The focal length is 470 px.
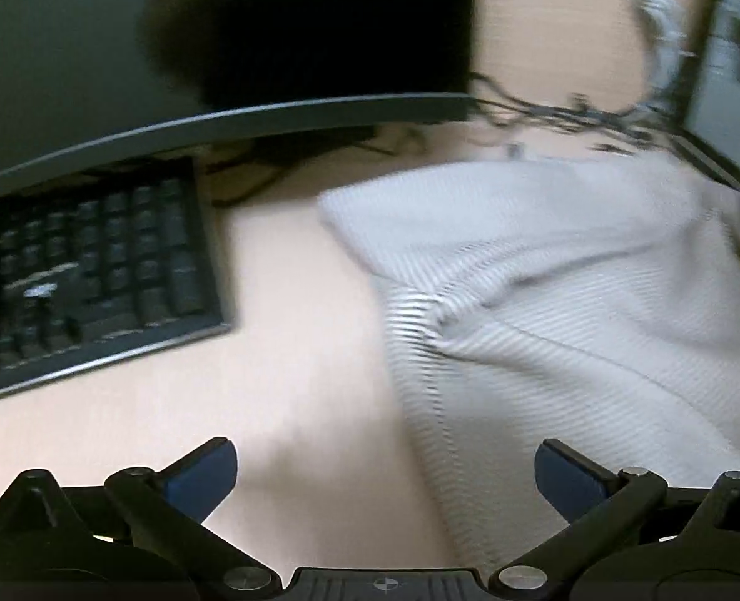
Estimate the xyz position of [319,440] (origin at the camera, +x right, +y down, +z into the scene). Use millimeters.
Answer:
(-23, 62, 204)

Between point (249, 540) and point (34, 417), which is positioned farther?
point (34, 417)

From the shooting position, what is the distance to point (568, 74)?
0.464 m

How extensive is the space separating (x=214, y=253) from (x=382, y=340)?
0.343 feet

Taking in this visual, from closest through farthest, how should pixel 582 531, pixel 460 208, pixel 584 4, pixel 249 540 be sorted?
pixel 582 531 → pixel 249 540 → pixel 460 208 → pixel 584 4

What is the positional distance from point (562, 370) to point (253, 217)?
0.234 meters

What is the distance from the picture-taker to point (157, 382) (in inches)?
8.86

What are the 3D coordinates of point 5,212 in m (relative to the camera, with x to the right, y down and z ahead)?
(-0.245, -0.063, 0.243)

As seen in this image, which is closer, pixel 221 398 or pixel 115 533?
pixel 115 533

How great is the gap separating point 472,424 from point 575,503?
0.105 m

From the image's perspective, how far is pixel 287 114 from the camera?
0.240 metres

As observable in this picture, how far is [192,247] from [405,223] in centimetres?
13.5

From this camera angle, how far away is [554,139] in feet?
1.490

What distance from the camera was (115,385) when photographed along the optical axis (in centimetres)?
22.3

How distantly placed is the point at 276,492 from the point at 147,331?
0.110 meters

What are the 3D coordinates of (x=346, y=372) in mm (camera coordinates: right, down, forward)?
(-12, 35, 232)

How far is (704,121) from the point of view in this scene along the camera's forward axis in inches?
16.55

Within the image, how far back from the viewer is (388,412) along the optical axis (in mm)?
215

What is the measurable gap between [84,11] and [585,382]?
31.9cm

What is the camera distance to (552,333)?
0.246 metres

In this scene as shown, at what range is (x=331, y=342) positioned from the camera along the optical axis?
0.247 meters

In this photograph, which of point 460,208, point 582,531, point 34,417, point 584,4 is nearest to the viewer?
point 582,531

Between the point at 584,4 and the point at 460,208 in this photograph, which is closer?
the point at 460,208
